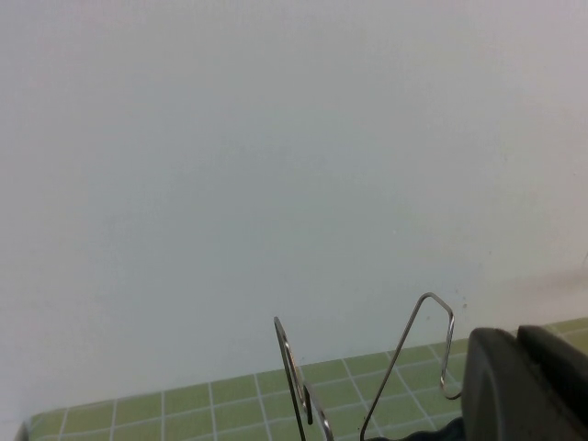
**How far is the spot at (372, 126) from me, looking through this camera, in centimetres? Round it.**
52 centimetres

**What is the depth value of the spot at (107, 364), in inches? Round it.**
23 inches

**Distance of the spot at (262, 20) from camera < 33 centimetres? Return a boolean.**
false

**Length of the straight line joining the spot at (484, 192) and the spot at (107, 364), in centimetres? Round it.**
43 centimetres

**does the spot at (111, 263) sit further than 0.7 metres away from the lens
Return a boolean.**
false

